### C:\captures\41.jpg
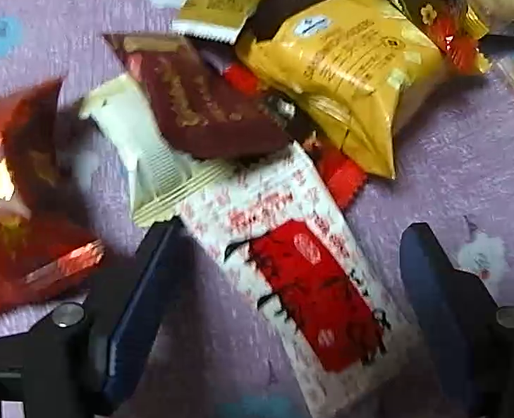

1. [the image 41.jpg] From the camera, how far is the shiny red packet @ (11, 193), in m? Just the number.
0.103
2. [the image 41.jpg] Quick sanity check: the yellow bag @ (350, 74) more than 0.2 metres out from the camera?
No
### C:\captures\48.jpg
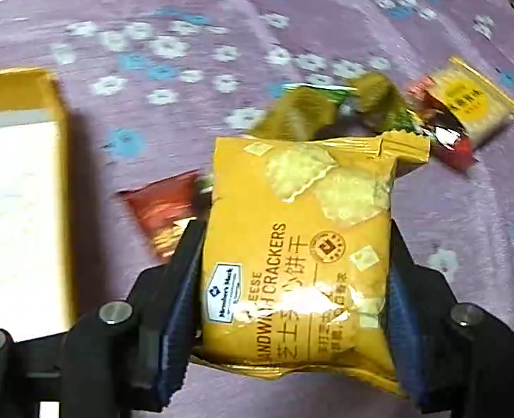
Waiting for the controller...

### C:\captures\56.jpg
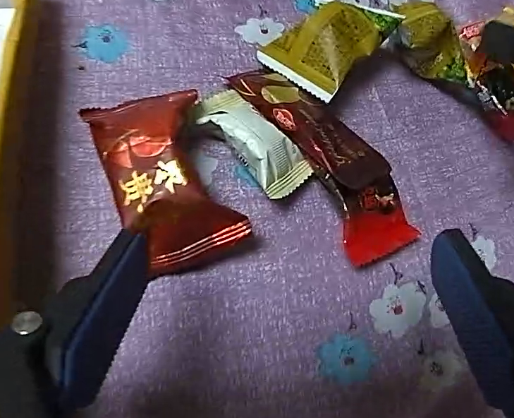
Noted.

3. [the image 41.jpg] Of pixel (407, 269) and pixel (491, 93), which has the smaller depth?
pixel (407, 269)
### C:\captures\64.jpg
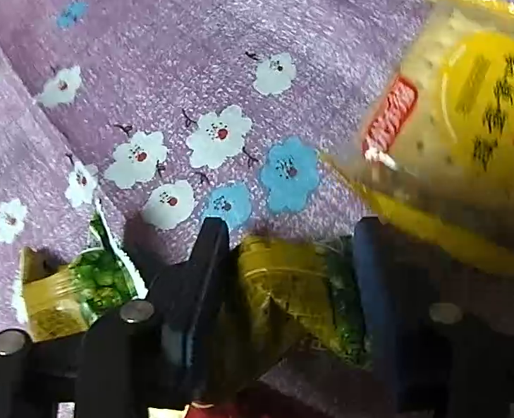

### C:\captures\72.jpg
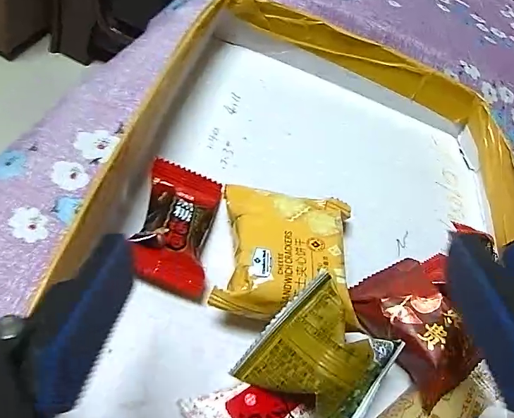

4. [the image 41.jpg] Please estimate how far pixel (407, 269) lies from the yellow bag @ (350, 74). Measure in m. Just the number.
0.057
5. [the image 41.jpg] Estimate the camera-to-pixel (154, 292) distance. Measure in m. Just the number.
0.098
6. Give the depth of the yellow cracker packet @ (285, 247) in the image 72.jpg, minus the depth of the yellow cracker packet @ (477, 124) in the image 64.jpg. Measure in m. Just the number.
0.066
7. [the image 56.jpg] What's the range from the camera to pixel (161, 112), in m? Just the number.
0.160
